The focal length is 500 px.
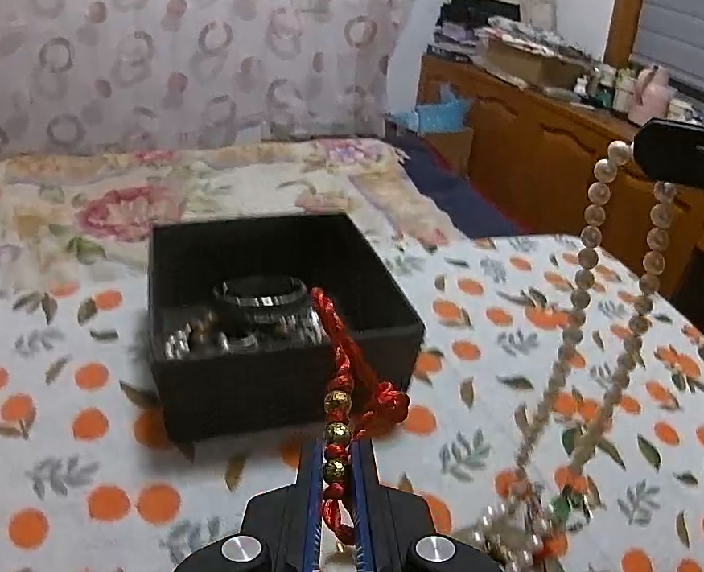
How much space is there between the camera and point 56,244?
868 mm

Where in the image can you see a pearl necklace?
(596, 233)

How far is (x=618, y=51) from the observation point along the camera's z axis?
1671mm

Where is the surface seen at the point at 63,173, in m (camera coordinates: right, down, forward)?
(-0.759, -0.316, 1.137)

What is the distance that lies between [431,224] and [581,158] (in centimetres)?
77.9

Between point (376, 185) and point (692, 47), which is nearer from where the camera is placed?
point (376, 185)

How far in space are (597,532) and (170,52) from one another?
2061 millimetres

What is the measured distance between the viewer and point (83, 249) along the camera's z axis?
0.867 m

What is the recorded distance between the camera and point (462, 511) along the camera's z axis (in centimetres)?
21.5

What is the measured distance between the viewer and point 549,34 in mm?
1679

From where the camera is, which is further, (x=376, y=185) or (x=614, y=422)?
(x=376, y=185)

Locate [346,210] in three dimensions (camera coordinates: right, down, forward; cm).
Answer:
(-1.2, -17.3, 112.5)

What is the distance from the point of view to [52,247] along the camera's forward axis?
861mm

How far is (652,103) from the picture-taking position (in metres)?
1.428

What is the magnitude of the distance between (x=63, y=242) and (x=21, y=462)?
820 mm

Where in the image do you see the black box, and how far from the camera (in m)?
[274,322], 0.282 m

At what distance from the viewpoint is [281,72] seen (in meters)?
1.983

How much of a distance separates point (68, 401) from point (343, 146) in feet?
4.407

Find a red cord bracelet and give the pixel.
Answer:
(347, 378)

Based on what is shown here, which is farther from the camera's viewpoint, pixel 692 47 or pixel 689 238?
pixel 692 47
